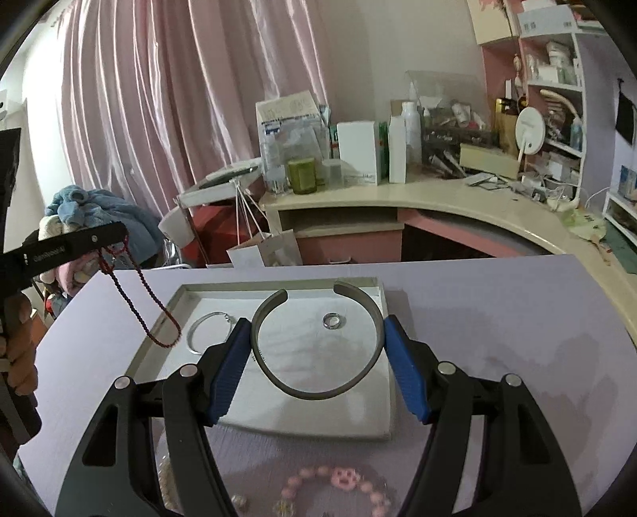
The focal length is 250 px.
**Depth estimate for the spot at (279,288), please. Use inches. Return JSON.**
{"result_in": 12.7}

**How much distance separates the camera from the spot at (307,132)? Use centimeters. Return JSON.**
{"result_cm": 64.2}

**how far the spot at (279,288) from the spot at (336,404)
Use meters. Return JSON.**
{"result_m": 0.173}

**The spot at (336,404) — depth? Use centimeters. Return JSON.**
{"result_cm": 19.6}

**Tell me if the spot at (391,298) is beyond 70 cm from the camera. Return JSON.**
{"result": false}

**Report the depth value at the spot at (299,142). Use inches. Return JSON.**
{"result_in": 25.6}

